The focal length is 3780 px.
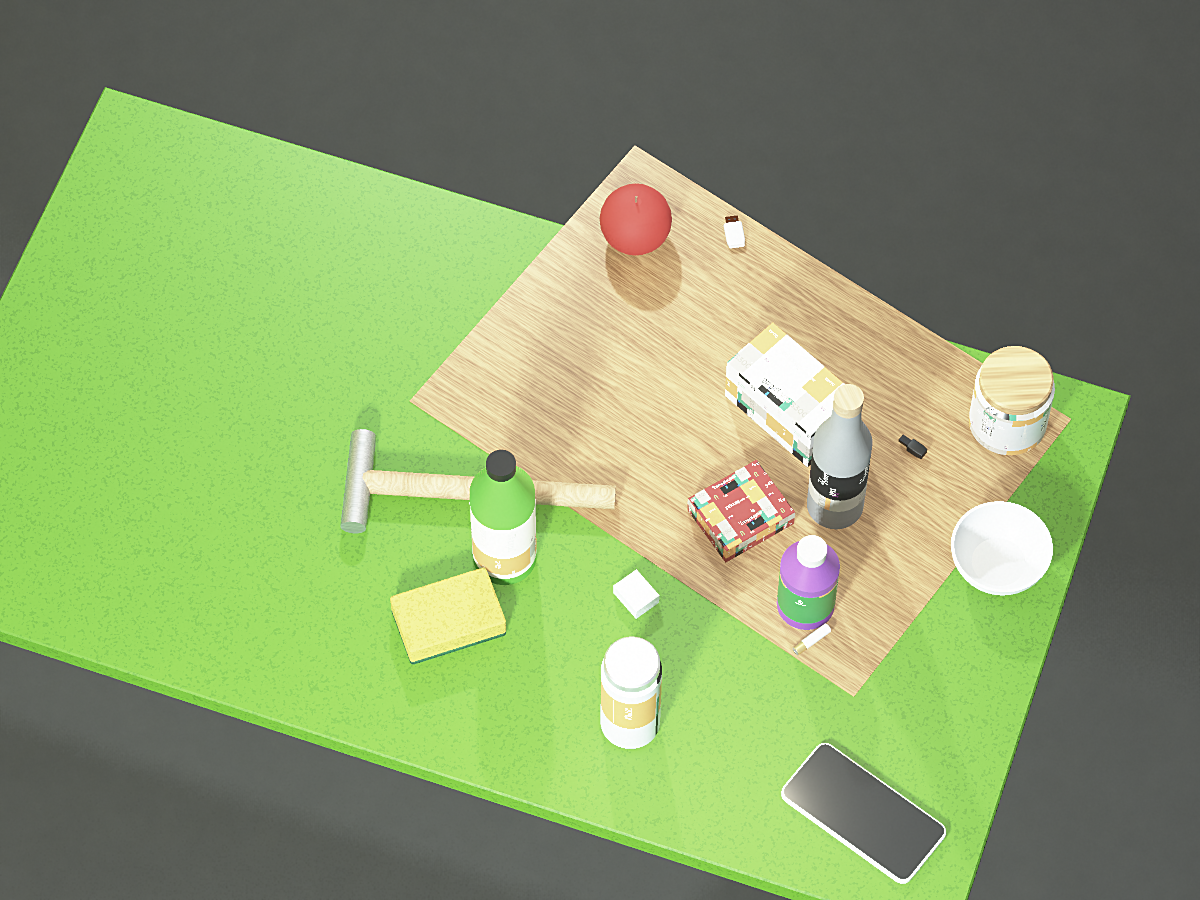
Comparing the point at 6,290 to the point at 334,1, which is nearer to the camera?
the point at 6,290

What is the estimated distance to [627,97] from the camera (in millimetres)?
5003

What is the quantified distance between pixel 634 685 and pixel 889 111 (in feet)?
4.875

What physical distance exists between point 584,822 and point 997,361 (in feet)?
2.132

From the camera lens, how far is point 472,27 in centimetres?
505.5

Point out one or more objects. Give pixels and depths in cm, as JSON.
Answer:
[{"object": "bottle", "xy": [808, 583], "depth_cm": 383.1}, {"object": "box", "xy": [741, 511], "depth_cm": 394.6}]

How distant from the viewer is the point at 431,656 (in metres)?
3.891

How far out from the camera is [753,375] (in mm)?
3971

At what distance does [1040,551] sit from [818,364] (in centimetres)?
30.4

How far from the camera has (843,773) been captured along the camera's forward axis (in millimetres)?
3828

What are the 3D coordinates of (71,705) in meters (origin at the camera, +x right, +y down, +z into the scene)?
(-0.640, 0.309, 4.581)

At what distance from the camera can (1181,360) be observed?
15.801 ft

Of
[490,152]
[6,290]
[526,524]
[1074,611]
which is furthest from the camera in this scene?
[490,152]

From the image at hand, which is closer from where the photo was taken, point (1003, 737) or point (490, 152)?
point (1003, 737)

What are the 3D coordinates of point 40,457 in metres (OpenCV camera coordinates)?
(-0.592, 0.008, 4.006)

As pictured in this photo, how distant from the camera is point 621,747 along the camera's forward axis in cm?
385.0

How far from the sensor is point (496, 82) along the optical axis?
5013mm

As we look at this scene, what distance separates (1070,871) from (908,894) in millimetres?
754
